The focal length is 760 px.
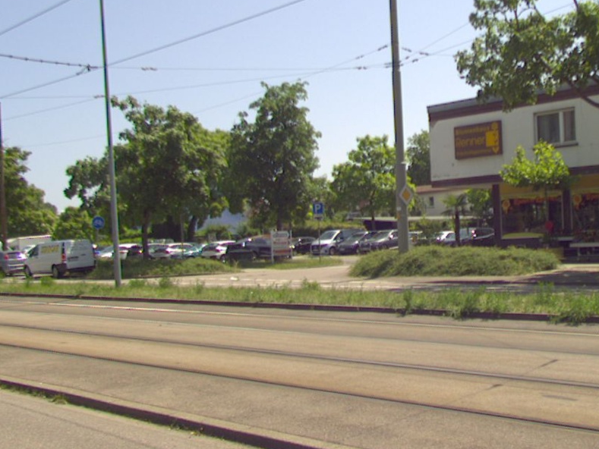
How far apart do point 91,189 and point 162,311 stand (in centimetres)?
2543

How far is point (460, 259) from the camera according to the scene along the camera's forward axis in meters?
24.6

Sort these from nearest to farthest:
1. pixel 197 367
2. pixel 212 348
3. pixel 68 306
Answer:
pixel 197 367 < pixel 212 348 < pixel 68 306

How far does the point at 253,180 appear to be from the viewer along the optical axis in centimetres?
4491

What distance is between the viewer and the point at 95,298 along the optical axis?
2151cm

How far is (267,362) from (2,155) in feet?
163

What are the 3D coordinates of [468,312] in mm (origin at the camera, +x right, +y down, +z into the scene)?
(2802, 1426, 12321)

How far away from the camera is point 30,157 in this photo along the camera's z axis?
189 feet

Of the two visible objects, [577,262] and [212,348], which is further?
[577,262]

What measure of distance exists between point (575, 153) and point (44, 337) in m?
22.2

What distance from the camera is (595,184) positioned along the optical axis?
3055cm

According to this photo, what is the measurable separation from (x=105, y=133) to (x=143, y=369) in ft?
46.3

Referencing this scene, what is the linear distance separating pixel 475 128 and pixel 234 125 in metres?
14.3

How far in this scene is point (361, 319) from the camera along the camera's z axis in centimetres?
1335

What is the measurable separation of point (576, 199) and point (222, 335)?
23039 millimetres

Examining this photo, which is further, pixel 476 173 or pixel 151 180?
pixel 151 180

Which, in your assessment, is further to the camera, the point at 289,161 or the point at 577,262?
the point at 289,161

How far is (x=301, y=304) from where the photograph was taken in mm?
15673

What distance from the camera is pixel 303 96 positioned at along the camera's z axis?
41.9 m

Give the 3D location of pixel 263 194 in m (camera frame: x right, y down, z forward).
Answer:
(-1.89, -1.57, 41.82)

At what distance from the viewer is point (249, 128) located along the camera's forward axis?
4388 cm

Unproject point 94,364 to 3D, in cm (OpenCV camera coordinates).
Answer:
(-267, 180, 1024)

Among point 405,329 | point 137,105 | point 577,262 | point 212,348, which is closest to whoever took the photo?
point 212,348
